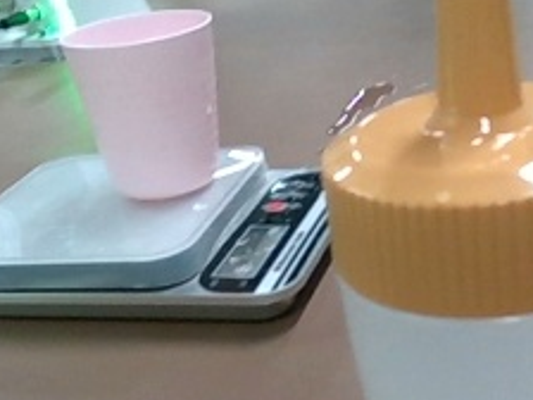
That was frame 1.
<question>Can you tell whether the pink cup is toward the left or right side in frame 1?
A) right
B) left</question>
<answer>B</answer>
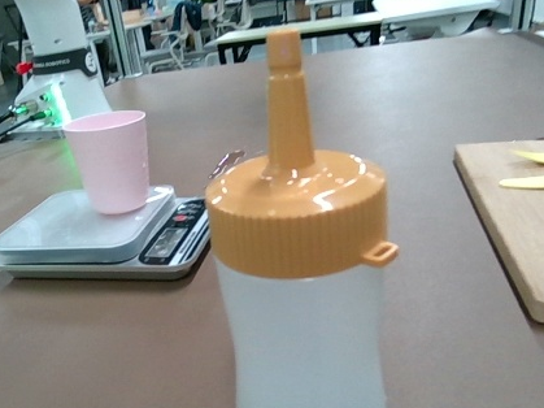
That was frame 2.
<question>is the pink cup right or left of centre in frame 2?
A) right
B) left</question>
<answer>B</answer>
